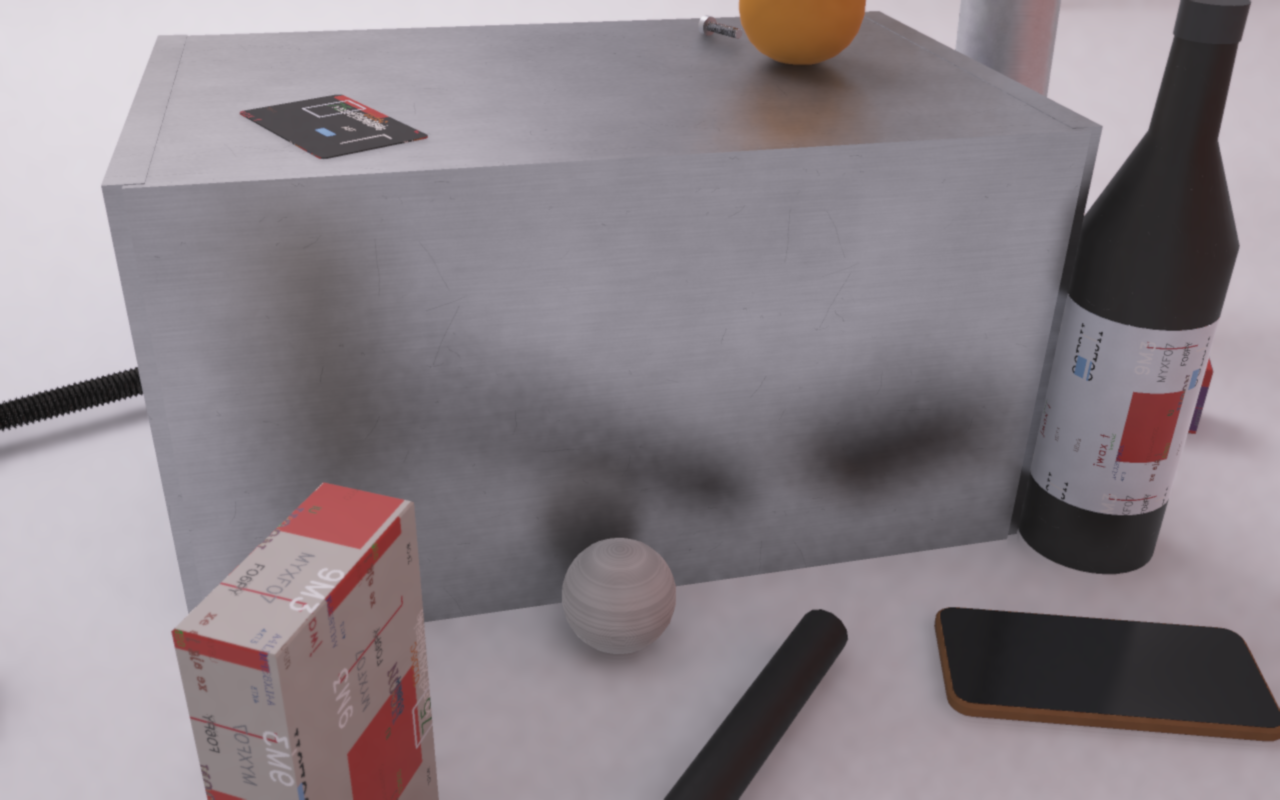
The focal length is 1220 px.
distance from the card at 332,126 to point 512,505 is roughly 20.0 cm
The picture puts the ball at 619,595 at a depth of 57.7 cm.
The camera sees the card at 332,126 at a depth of 56.1 cm.
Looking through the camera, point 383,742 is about 44.2 cm away.
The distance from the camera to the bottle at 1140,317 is 60.1 cm.
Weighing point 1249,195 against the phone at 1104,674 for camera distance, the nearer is the phone at 1104,674.
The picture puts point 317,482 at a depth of 57.2 cm.
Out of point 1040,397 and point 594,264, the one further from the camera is point 1040,397.
